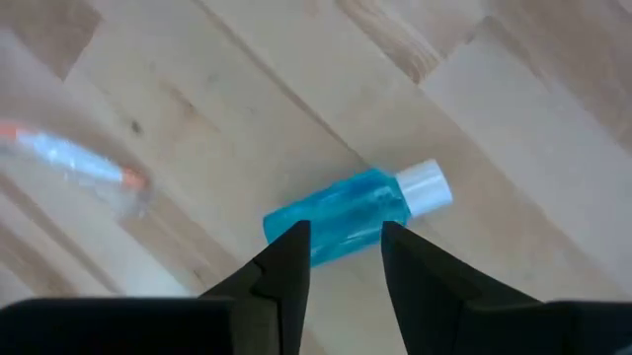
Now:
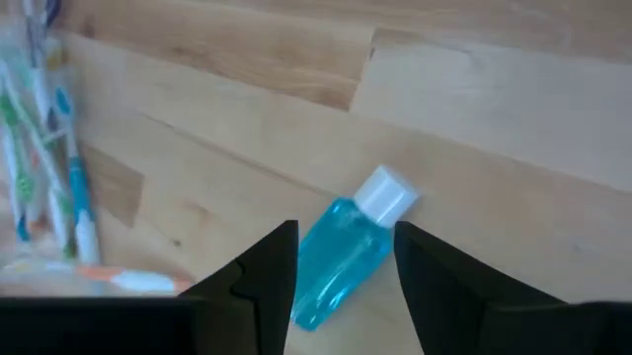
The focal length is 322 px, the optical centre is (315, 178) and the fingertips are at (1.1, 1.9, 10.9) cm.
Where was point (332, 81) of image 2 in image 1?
[418, 43]
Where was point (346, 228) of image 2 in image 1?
[378, 204]
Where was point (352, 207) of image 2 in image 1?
[392, 187]
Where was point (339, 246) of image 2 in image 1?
[363, 216]
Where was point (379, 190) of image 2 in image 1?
[425, 183]
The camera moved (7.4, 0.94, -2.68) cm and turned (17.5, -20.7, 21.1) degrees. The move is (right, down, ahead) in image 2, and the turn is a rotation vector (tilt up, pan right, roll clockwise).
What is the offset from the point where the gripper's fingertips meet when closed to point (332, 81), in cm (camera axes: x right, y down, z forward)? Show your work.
Same point in image 1: (418, 43)
Lens distortion: small
With the camera's turn undone = (418, 43) rotated by (-17.5, 20.7, -21.1) degrees = (502, 84)
Disparity in x = 502 − 332 = 170 px
Pixels from centre = 502 − 315 = 187 px
Depth = (focal length × move right − pixels from centre × move ahead) / disparity = (322 × 7.4 − 187 × (-2.68)) / 170 = (2382.8 − (-501.16)) / 170 = 2883.96 / 170 = 17.0 cm
Right of the camera = (x − centre x) × depth / focal length = (332 − 315) × 17.0 / 322 = 0.9 cm
Down from the camera = (y − centre y) × depth / focal length = (81 − 178) × 17.0 / 322 = -5.1 cm
Offset = (right, down, depth) − fingertips = (0.9, -5.1, 17.0) − (1.1, 1.9, 10.9) = (-0.2, -7.0, 6.1) cm
Between the fingers? no
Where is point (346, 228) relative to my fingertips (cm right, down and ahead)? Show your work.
Same point in image 1: (378, 204)
Lens distortion: small
With the camera's turn undone = (378, 204) rotated by (-17.5, 20.7, -21.1) degrees = (550, 264)
Disparity in x = 550 − 346 = 204 px
Pixels from centre = 550 − 315 = 235 px
Depth = (focal length × move right − pixels from centre × move ahead) / disparity = (322 × 7.4 − 235 × (-2.68)) / 204 = (2382.8 − (-629.8)) / 204 = 3012.6 / 204 = 14.8 cm
Right of the camera = (x − centre x) × depth / focal length = (346 − 315) × 14.8 / 322 = 1.4 cm
Down from the camera = (y − centre y) × depth / focal length = (228 − 178) × 14.8 / 322 = 2.3 cm
Offset = (right, down, depth) − fingertips = (1.4, 2.3, 14.8) − (1.1, 1.9, 10.9) = (0.3, 0.4, 3.9) cm
Between the fingers? no
